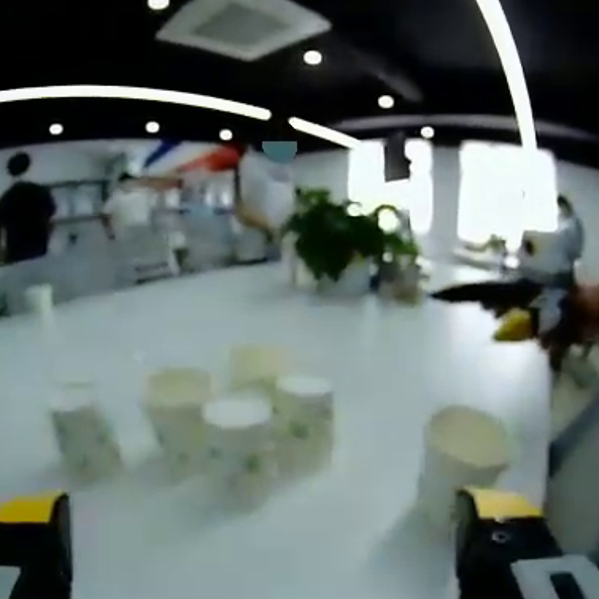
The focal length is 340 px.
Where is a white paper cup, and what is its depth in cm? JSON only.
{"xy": [302, 405], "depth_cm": 27.1}
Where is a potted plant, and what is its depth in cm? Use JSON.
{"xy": [337, 243], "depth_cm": 81.1}
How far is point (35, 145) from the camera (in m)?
3.283
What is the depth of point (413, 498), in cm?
25.4
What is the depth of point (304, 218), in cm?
83.3
